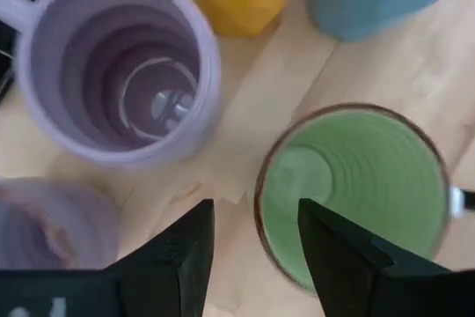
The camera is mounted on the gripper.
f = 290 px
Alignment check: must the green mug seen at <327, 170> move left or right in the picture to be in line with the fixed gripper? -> left
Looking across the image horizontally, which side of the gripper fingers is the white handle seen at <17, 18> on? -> left
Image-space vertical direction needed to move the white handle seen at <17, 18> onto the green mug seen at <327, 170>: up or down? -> down
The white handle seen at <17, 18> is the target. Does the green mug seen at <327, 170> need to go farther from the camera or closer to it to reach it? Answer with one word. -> closer
